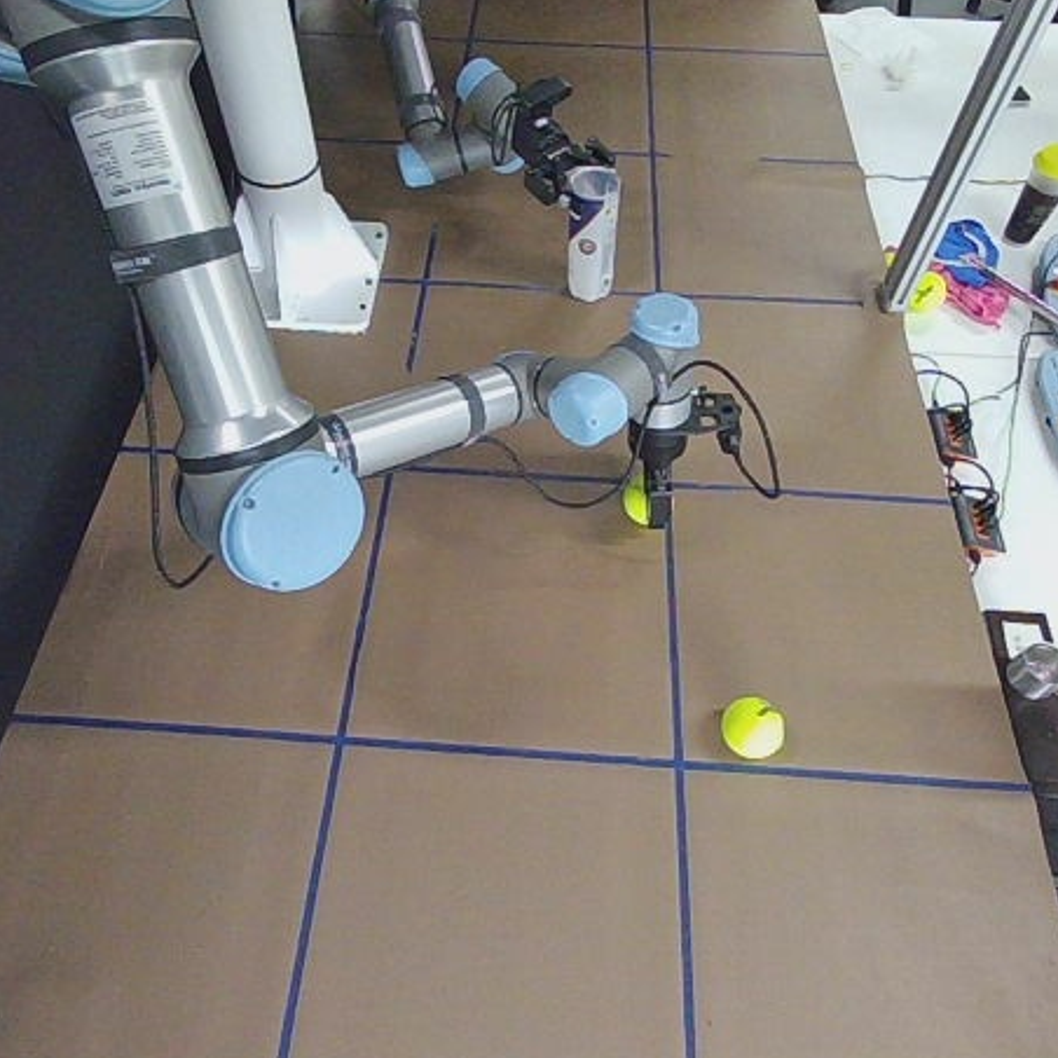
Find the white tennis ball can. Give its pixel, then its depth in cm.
(593, 188), 133.2 cm
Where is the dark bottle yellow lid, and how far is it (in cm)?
(1054, 165), 156.1 cm
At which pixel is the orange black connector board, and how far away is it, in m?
(974, 499), 1.302 m
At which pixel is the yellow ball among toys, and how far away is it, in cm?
(930, 293), 154.4 cm
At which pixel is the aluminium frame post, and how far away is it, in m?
(1038, 15), 1.033 m
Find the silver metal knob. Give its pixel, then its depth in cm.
(1035, 672), 108.0 cm
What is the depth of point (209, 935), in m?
0.908
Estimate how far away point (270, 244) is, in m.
1.366
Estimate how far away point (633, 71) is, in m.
1.876
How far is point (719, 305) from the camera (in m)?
1.451
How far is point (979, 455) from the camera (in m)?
1.384
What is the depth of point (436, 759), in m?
1.010
